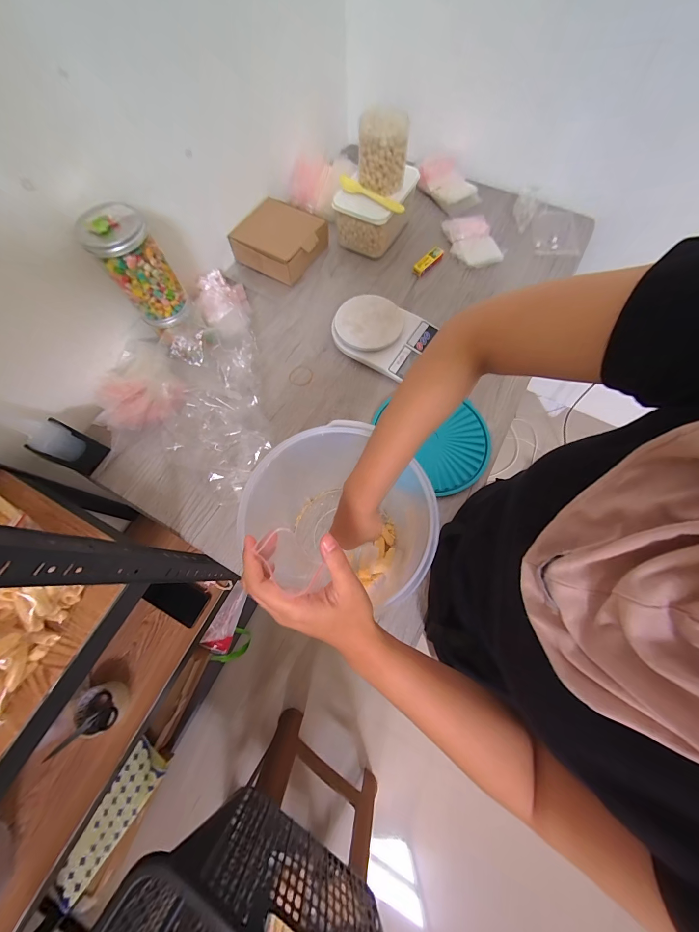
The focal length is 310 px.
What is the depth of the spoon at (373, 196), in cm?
63.8
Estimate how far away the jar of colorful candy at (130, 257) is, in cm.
49.2
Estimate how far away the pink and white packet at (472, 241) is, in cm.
71.4
